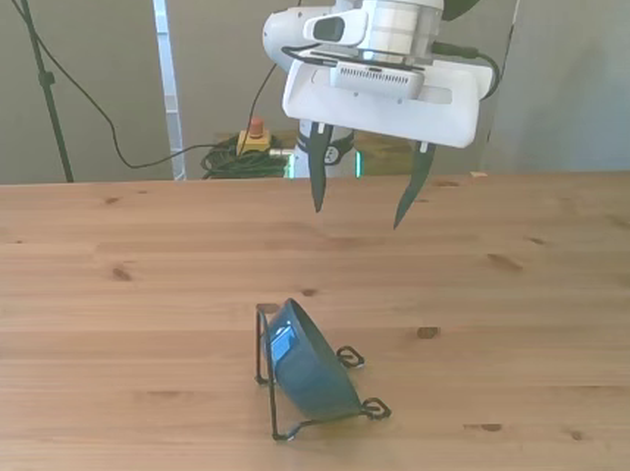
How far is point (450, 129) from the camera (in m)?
0.57
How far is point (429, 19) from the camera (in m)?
0.54
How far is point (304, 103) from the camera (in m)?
0.61
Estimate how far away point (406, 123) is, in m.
0.58
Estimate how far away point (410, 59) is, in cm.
56.3
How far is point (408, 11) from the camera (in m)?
0.53
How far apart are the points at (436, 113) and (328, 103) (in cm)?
10.9
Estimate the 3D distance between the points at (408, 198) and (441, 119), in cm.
8.8
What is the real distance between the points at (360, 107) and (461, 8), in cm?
17.4
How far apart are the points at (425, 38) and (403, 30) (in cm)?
2.5
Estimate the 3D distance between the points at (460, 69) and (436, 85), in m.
0.03
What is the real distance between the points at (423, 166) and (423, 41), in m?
0.12
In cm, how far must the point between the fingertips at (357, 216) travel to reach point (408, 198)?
6.1
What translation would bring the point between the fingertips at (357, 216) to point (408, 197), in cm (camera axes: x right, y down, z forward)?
4.7, -2.0, -3.5
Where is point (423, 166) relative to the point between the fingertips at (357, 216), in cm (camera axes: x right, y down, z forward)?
5.8, -5.1, -4.9
